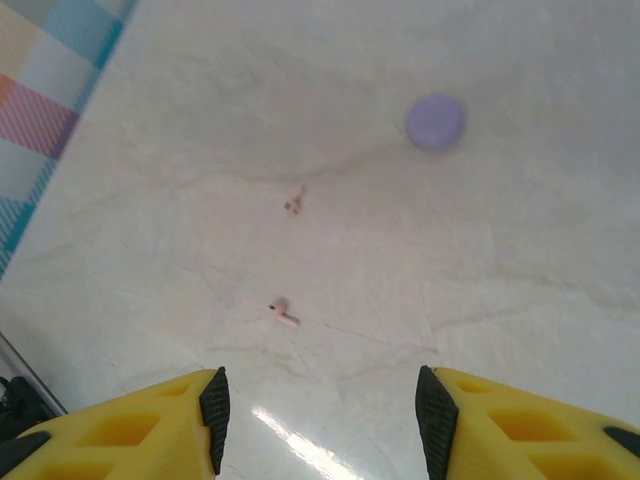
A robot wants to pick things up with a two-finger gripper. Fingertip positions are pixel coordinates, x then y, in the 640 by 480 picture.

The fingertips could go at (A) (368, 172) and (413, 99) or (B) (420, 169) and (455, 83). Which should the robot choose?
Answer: B

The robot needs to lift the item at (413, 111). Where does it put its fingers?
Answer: [[398, 140], [476, 109]]

